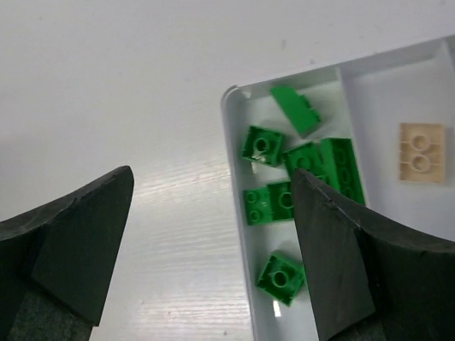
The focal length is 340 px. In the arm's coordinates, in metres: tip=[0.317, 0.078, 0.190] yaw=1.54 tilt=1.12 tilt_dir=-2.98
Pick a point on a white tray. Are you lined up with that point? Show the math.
White tray: at (431, 82)
Going straight down, the gripper lands at: (280, 189)
Error right in the image: about 0.124 m
Error up in the image: about 0.089 m
Image right, in the arm's axes = (cos(yaw), sin(yaw)) = (cos(1.54), sin(1.54)) = (0.031, 1.000)
Image up, in the arm's axes = (-sin(yaw), cos(yaw)) = (-1.000, 0.031)
Move = error right * image right + error up * image up = 0.124 * (0.031, 1.000) + 0.089 * (-1.000, 0.031) = (-0.085, 0.127) m
Target = tip + move = (0.317, 0.078) + (-0.085, 0.127) = (0.232, 0.205) m
Distance to move = sqrt((-0.085)^2 + 0.127^2) = 0.153 m
Lined up (within 0.02 m)? 0.153 >= 0.02, so no
